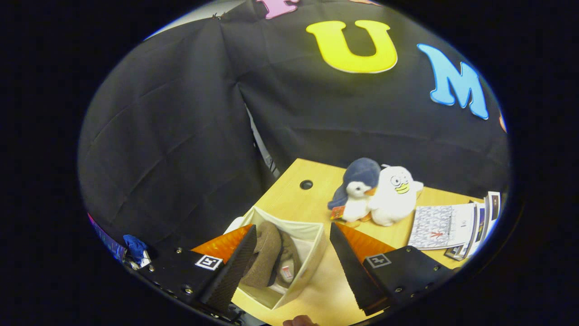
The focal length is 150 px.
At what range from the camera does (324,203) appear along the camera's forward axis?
21.21 inches

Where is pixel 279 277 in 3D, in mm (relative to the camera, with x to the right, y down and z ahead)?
(-43, 364, 319)

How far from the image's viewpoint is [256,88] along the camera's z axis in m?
0.681

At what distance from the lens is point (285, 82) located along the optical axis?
583 millimetres

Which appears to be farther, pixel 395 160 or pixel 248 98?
pixel 248 98

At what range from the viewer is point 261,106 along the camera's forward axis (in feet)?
2.475

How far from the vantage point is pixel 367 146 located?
0.599 meters

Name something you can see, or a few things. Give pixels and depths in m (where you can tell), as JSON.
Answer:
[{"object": "wooden table", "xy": [294, 198], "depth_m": 0.592}, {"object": "cream fabric storage box", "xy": [316, 253]}]

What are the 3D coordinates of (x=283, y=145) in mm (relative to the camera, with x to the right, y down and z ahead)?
(-63, -159, 875)

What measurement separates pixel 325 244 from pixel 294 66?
770 mm

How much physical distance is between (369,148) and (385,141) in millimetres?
85

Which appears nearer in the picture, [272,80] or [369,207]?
[369,207]

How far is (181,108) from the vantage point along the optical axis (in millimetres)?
516

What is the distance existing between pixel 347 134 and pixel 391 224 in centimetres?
46.1

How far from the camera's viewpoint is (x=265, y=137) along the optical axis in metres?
0.941

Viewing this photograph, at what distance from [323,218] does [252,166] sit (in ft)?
2.140

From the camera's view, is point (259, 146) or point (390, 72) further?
point (259, 146)

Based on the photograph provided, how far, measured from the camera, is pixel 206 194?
767 millimetres
